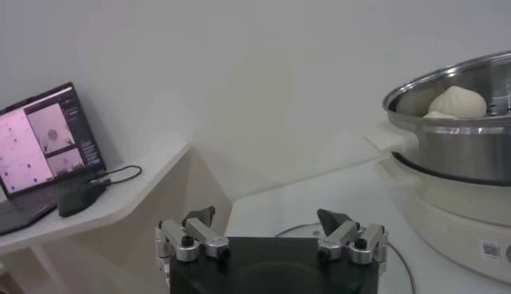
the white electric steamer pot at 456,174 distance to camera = 29 centimetres
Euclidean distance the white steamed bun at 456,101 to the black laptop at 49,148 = 96 centimetres
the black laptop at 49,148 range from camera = 74 centimetres
